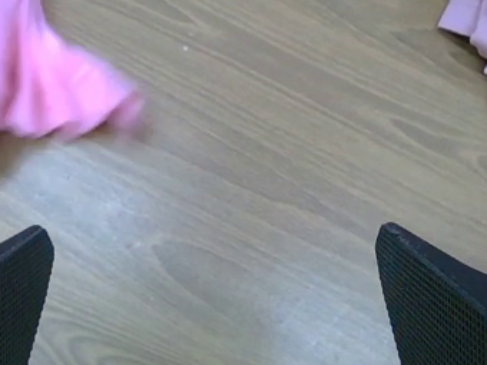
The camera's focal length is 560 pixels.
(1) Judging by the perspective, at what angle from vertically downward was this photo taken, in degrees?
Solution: 16
